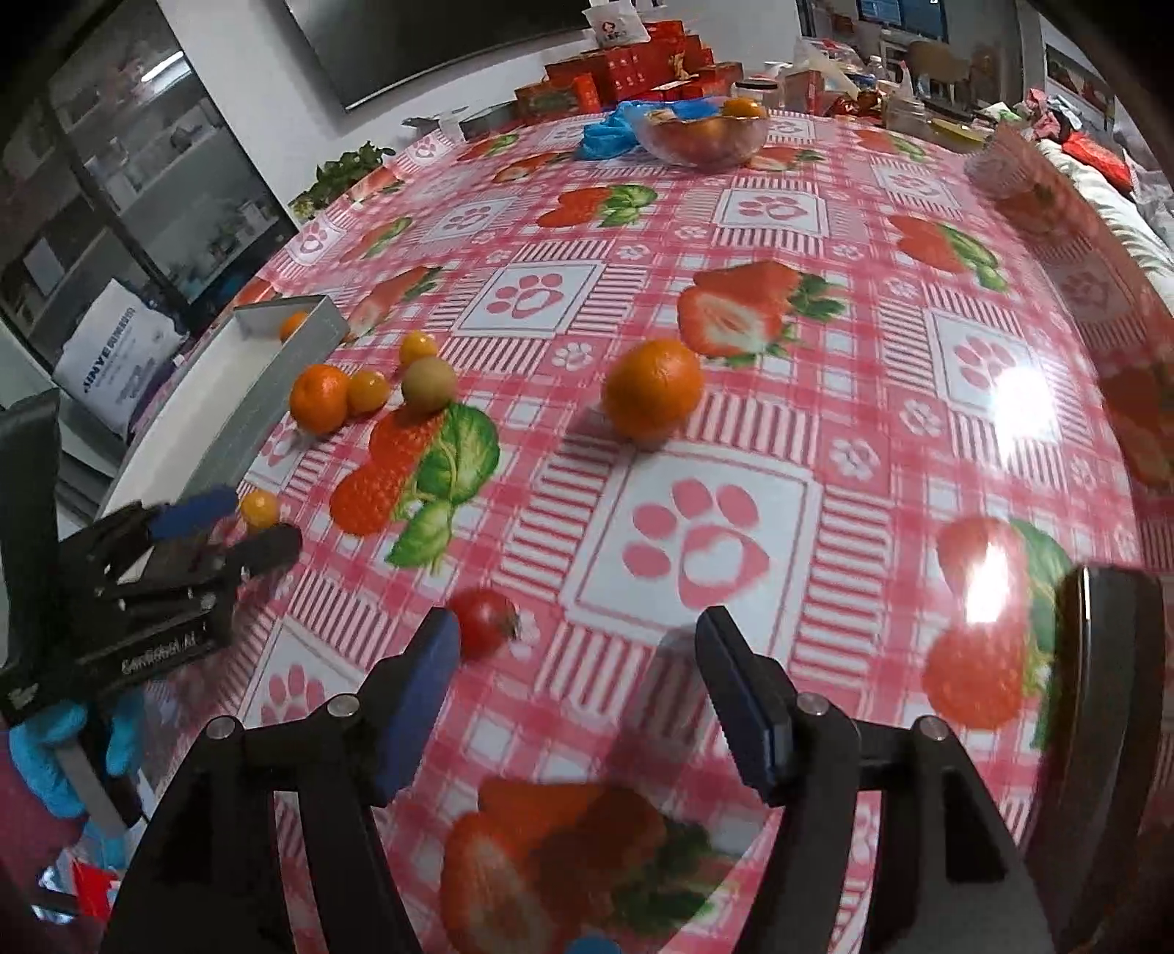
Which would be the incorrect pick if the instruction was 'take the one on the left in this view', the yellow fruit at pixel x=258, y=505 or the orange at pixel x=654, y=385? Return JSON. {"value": "the orange"}
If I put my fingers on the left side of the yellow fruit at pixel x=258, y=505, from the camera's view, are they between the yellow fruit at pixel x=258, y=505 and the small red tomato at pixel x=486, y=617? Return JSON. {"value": "no"}
